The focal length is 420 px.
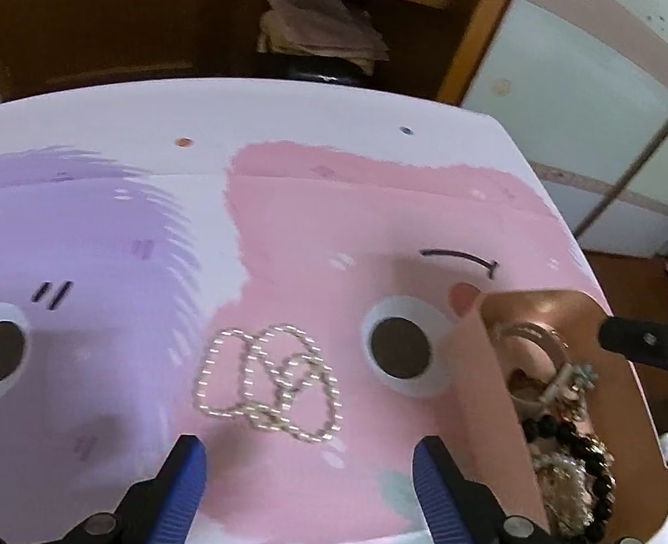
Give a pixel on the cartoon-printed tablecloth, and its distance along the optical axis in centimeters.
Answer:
[50,233], 23.8 centimeters

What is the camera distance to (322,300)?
0.255m

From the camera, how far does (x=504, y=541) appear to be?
64mm

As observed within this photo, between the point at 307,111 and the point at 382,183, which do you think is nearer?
the point at 382,183

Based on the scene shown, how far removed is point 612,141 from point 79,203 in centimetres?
130.1

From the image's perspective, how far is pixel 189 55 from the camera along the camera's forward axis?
1223mm

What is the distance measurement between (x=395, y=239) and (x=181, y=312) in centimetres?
15.9

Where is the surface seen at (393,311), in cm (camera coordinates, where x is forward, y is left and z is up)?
(26.4, -3.8, -2.5)

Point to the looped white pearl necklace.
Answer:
(269, 381)

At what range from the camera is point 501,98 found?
84.9cm

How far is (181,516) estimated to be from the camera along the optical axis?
8.9 centimetres

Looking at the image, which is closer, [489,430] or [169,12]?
[489,430]

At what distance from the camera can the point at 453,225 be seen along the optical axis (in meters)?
0.331

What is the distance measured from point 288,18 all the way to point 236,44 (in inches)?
14.32

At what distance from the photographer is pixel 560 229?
0.379 m

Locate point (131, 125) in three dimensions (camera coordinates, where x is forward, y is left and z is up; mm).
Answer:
(319, 172, 135)

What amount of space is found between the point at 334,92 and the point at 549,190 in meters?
1.007

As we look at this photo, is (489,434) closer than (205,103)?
Yes

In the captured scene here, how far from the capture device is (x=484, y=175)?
39.2cm
